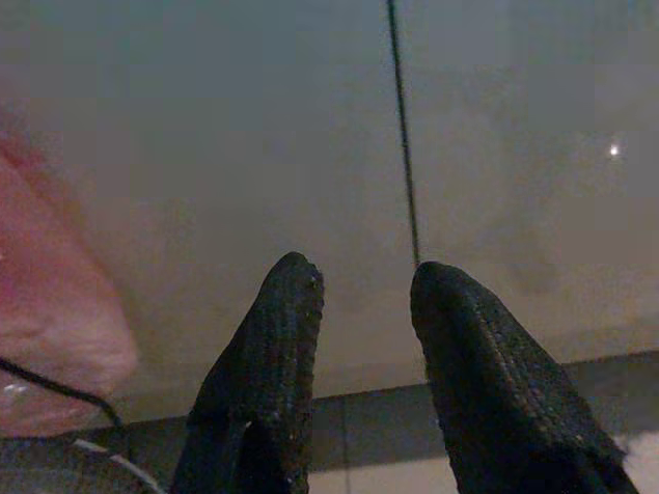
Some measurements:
I want to know how far the spot at column 186, row 145 is from the camera.
(1) 4.8 inches
(2) 12.0 inches
(3) 7.6 inches
Answer: (2)
How far is the spot at column 45, row 130 from the spot at column 186, row 145?
(1) 3.6 inches
(2) 1.8 inches
Answer: (1)
distance from camera to the spot at column 524, row 375?
(1) 1.3 inches
(2) 0.4 inches
(3) 2.4 inches
(4) 0.7 inches
Answer: (3)
Is the spot at column 45, row 130 nearer to the point the photo was taken from than the spot at column 12, row 175?
(1) No
(2) Yes
Answer: (1)
